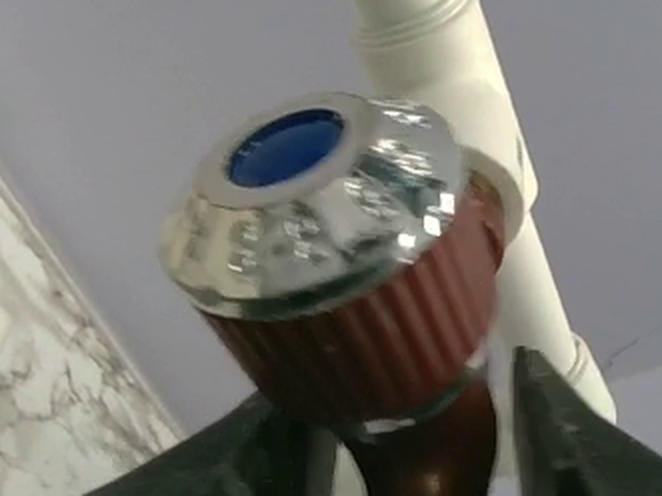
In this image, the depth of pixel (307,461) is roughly 4 inches.
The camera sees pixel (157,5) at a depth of 22 inches.
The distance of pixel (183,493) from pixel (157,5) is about 21 inches.
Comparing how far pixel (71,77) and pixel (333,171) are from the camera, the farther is pixel (71,77).
